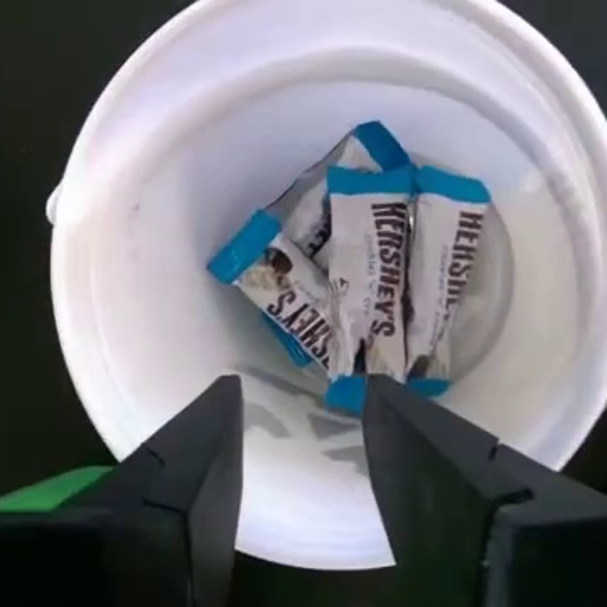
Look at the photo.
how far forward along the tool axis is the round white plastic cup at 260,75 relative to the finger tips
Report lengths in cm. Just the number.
8.4

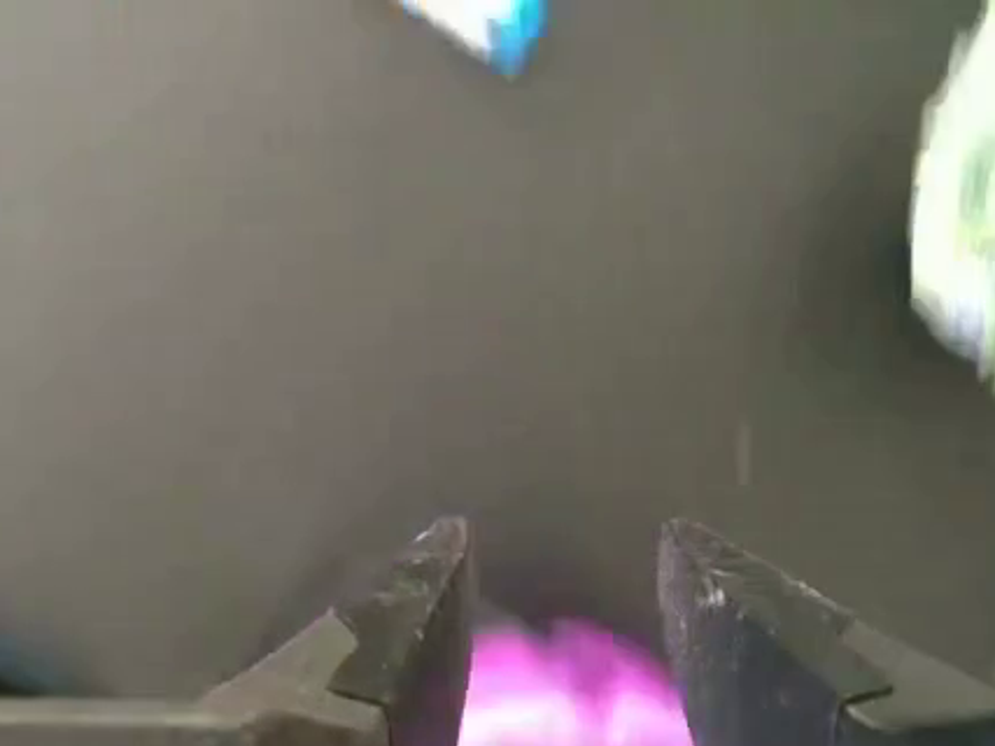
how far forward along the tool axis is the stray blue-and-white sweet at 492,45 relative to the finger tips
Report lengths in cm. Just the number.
26.7

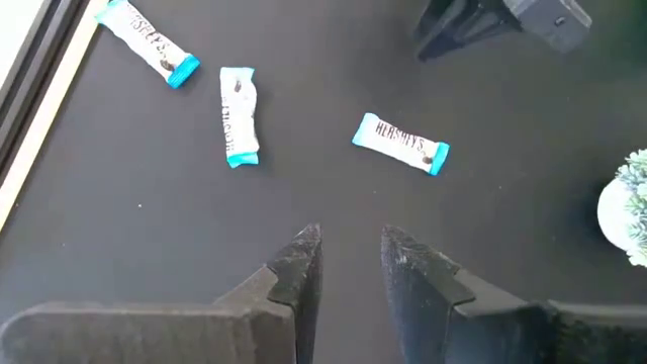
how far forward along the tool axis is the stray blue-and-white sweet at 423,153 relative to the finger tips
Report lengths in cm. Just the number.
23.1

